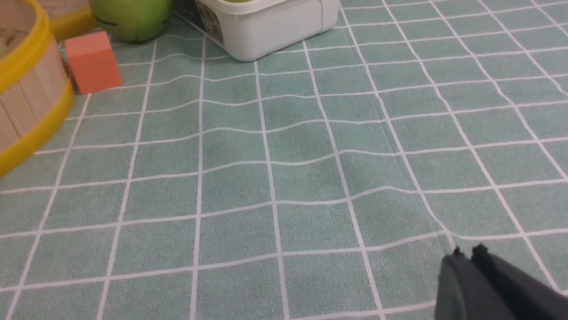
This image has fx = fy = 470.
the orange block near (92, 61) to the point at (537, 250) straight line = 0.347 m
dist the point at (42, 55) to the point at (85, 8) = 0.164 m
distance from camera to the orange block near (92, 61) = 0.388 m
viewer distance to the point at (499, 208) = 0.282 m
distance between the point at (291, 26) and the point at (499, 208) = 0.243 m
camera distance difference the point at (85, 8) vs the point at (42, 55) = 0.141 m
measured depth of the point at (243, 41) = 0.413 m
